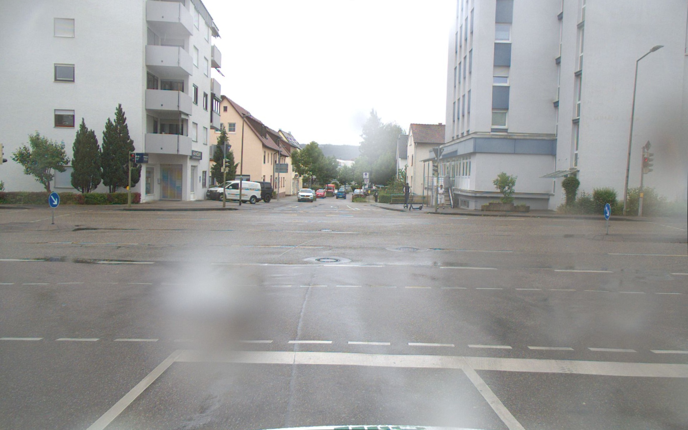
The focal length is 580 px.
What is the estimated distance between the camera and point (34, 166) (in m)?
34.7

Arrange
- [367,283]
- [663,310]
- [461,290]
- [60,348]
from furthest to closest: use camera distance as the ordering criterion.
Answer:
[367,283]
[461,290]
[663,310]
[60,348]

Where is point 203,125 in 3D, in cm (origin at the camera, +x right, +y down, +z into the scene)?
(-1197, -672, 4732)

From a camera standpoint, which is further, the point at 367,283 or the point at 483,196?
the point at 483,196

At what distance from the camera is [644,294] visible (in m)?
11.1

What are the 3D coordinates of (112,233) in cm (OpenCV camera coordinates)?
(-925, 81, 2254)

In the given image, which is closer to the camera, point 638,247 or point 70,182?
point 638,247

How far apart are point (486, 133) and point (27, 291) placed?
3363 centimetres

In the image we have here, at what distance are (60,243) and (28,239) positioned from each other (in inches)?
70.9

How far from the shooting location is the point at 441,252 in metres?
17.3

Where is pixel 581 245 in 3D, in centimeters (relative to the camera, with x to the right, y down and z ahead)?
(790, 113, 1974)

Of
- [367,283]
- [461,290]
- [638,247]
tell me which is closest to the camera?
[461,290]

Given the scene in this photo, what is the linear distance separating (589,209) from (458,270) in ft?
71.6

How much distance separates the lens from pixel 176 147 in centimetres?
3839

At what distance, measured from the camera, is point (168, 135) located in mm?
42328

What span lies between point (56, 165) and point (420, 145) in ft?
166

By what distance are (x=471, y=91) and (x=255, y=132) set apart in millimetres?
33059

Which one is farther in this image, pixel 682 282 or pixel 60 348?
pixel 682 282

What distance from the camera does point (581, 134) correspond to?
34.6 m

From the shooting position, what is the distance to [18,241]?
758 inches

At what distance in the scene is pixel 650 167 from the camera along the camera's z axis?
3451cm

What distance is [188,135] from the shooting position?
41994mm

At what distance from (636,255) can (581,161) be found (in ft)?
59.5
